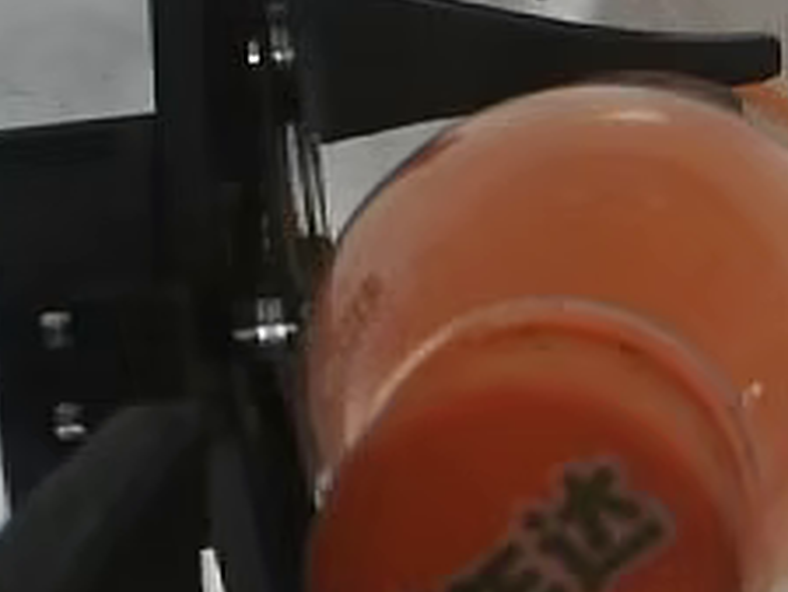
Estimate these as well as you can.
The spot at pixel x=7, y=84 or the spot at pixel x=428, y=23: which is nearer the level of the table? The spot at pixel x=7, y=84.
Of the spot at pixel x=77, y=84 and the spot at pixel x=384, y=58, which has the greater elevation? The spot at pixel x=384, y=58.
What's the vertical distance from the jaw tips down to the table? 230 millimeters.
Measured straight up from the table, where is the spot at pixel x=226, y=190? 120 millimeters.
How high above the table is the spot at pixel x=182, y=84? 119 millimeters.
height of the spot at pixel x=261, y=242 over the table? 118 millimeters.
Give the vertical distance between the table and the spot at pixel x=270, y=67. 112 millimeters.
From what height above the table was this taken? 346 millimeters.
